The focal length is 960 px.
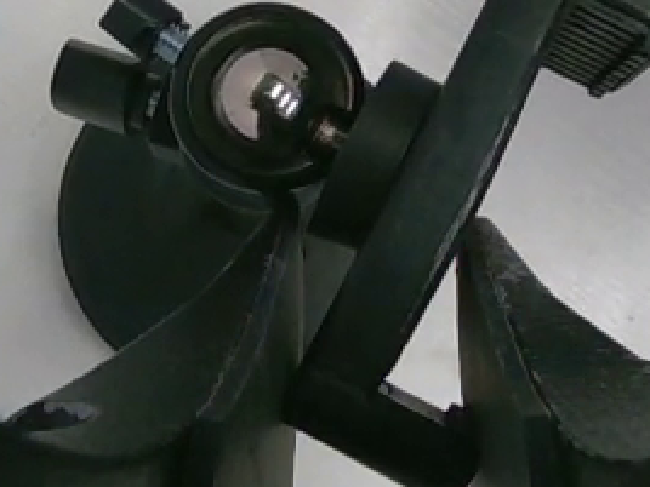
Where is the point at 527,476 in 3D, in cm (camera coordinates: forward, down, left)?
(6.8, 1.6, -1.4)

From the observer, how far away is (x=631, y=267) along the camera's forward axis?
32.3 cm

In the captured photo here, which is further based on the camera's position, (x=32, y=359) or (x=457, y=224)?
(x=32, y=359)

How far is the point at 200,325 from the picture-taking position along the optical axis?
0.334ft

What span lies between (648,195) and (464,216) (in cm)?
22.5

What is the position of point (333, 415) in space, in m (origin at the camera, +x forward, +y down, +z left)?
(0.121, 0.021, -0.001)

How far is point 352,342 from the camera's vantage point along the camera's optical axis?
0.398 feet

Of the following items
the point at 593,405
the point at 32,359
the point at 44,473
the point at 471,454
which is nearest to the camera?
the point at 44,473

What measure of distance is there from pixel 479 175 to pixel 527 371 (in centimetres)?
4.2

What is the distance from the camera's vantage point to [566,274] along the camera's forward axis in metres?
0.320

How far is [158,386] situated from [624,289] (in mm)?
264

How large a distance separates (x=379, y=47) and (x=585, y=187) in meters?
0.086

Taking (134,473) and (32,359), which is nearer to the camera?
(134,473)

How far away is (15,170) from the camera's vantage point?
0.974 ft

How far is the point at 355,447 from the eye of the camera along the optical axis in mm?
121

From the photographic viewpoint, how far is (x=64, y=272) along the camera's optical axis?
0.297 metres

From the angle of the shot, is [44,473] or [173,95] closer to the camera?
[44,473]

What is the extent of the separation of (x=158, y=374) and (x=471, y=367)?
4.5 centimetres

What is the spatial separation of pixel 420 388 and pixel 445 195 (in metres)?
0.197

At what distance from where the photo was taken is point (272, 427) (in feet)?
0.334

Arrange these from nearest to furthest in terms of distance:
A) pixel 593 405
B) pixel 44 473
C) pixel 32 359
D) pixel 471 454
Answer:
pixel 44 473 → pixel 593 405 → pixel 471 454 → pixel 32 359

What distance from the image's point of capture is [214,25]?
0.451 feet

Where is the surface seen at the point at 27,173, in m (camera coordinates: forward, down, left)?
(0.297, -0.022, 0.090)
